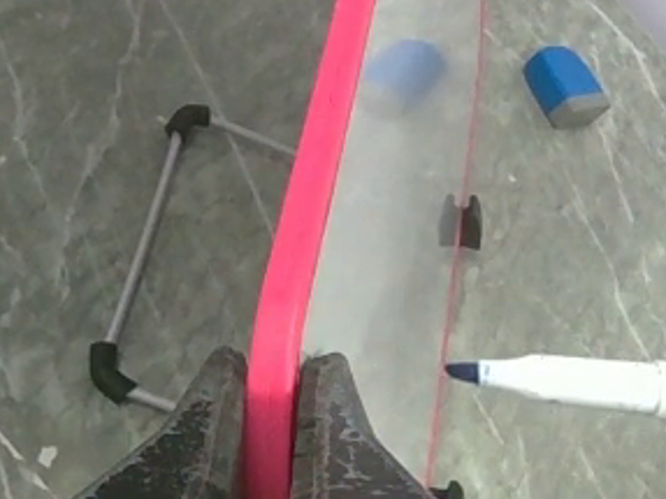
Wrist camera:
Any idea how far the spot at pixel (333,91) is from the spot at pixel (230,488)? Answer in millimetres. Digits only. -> 77
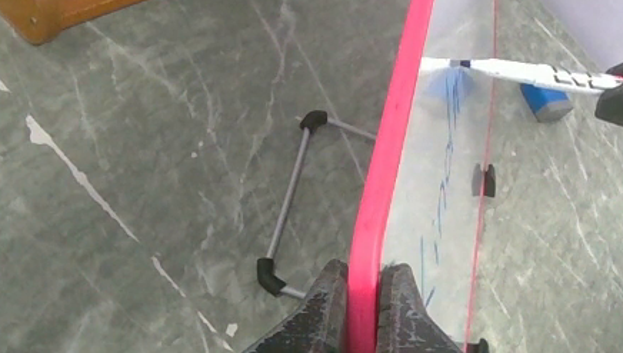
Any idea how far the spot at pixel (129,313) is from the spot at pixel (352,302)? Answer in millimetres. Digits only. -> 271
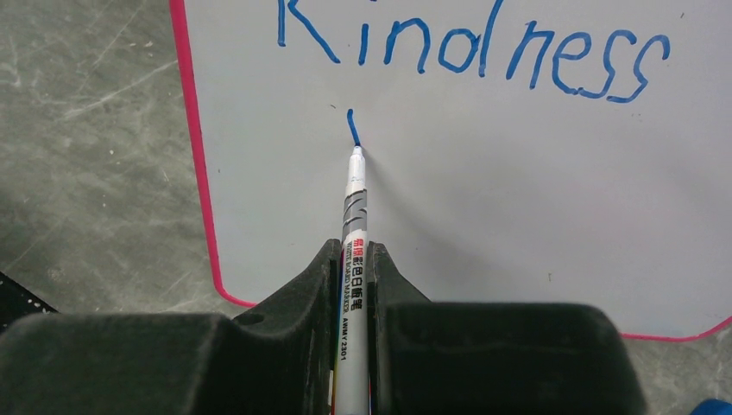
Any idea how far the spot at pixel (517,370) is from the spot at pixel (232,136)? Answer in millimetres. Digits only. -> 184
